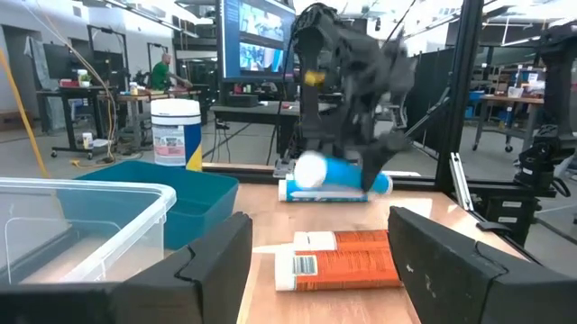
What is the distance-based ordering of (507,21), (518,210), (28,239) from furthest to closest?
(507,21), (518,210), (28,239)

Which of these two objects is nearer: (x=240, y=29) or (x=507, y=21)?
(x=240, y=29)

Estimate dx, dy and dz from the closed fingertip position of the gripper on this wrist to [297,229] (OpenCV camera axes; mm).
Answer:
(3, 98, 425)

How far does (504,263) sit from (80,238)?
0.38 metres

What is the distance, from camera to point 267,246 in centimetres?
47.5

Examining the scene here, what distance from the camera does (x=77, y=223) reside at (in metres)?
0.31

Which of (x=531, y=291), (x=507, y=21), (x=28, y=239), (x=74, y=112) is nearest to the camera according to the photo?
(x=531, y=291)

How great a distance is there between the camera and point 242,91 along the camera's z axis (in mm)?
1355

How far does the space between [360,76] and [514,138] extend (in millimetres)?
6209

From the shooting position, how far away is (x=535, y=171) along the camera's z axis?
0.74m

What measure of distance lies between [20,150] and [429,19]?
6456 mm

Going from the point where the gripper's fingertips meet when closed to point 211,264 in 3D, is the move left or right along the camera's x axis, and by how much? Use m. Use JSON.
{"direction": "left", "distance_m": 0.028}

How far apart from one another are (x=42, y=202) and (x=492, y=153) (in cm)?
574.5

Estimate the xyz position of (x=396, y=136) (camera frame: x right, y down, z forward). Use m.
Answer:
(0.159, -0.043, 0.441)

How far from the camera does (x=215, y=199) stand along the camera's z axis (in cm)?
60.6

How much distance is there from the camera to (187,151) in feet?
2.16

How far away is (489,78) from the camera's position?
5127mm

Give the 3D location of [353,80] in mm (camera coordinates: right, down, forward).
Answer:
(101, -135, 466)

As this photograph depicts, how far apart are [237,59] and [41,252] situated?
3.680 ft

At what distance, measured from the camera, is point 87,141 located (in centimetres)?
383.1

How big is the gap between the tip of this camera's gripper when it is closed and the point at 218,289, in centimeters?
4.9

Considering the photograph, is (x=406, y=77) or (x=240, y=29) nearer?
(x=406, y=77)

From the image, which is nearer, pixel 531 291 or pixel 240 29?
pixel 531 291

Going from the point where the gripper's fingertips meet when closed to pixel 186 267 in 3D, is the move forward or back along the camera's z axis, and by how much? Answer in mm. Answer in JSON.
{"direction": "back", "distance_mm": 46}

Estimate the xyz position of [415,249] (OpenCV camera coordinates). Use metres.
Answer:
(0.036, 0.025, 0.085)

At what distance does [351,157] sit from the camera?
0.50 m

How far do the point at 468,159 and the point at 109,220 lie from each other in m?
4.92
